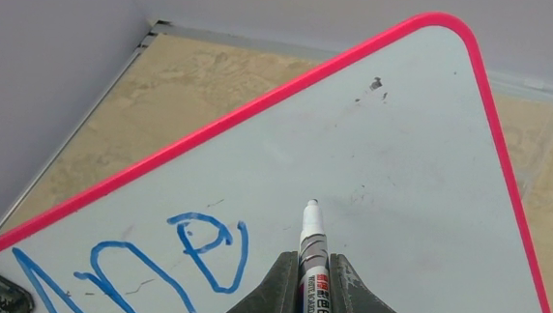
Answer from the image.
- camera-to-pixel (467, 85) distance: 20.7cm
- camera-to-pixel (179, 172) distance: 20.3cm
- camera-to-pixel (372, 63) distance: 20.0cm
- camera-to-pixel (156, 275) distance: 21.5cm
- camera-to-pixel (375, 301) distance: 9.3cm
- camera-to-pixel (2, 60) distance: 62.9cm
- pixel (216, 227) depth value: 21.2cm
